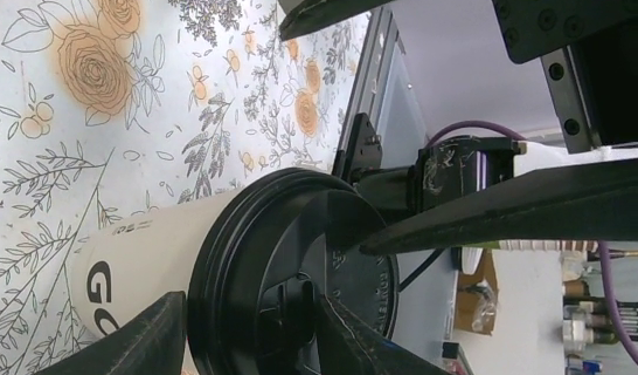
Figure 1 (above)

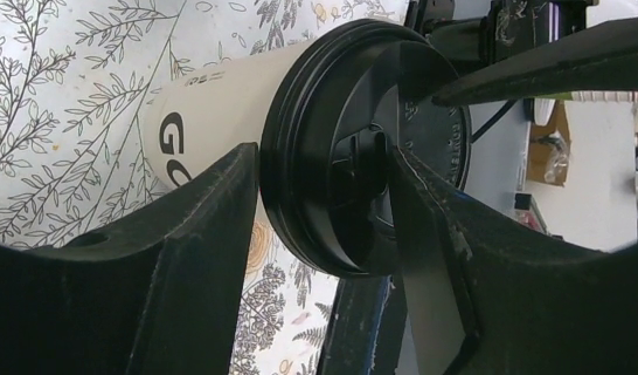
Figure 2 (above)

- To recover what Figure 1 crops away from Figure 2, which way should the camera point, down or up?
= down
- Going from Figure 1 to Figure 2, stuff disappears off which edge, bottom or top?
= top
